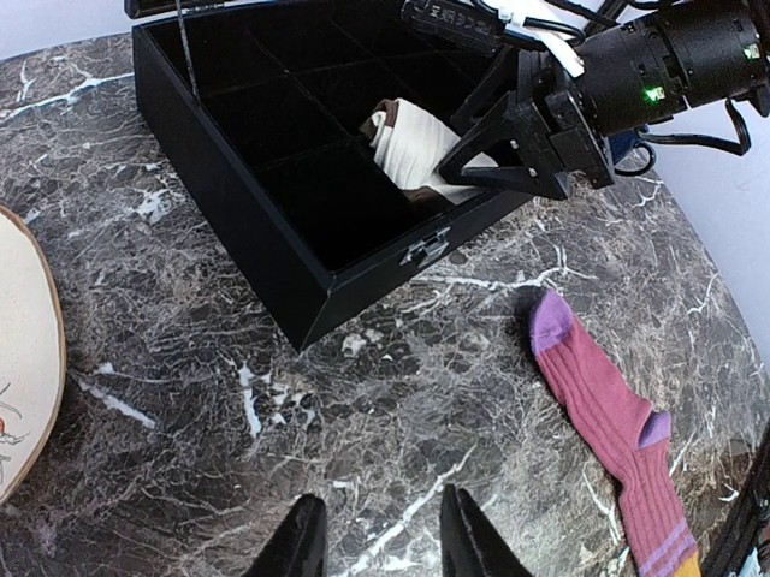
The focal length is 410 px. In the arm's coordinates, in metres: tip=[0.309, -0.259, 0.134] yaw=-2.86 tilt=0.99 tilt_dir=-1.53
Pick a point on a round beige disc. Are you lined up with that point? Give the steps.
Round beige disc: pixel (33, 360)
Spot straight below the gripper: (300, 506)
Error right in the picture ~ -0.150 m
Error up in the picture ~ 0.052 m
Picture right, in the arm's axes = (cos(yaw), sin(yaw)) = (cos(-2.86), sin(-2.86)) = (-0.961, -0.278)
Picture up, in the arm's axes = (-sin(yaw), cos(yaw)) = (0.278, -0.961)
Move = error right * picture right + error up * picture up = -0.150 * (-0.961, -0.278) + 0.052 * (0.278, -0.961) = (0.159, -0.008) m
Target = tip + move = (0.309, -0.259) + (0.159, -0.008) = (0.468, -0.267) m
Distance to move = sqrt(0.159**2 + (-0.008)**2) = 0.159 m
Lined up (within 0.02 m)? 0.159 >= 0.02, so no
